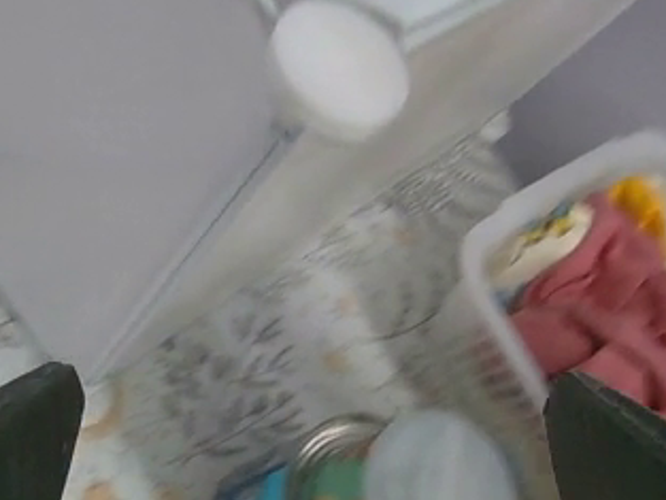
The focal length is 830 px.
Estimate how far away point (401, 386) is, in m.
0.549
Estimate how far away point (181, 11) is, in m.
0.224
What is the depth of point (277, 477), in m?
0.379
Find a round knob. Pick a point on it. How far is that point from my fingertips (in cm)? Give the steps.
Where the fingertips would meet: pixel (303, 385), depth ~ 14.9 cm
Round knob: pixel (341, 69), depth ~ 19.3 cm
Forward = object depth - fingertip depth = 19.3 - 14.9 = 4.4 cm
Right of the fingertips ~ 0.8 cm
Down from the fingertips ~ -6.8 cm
Distance = sqrt(forward**2 + right**2 + down**2) = sqrt(4.4**2 + 0.8**2 + (-6.8)**2) = 8.1 cm
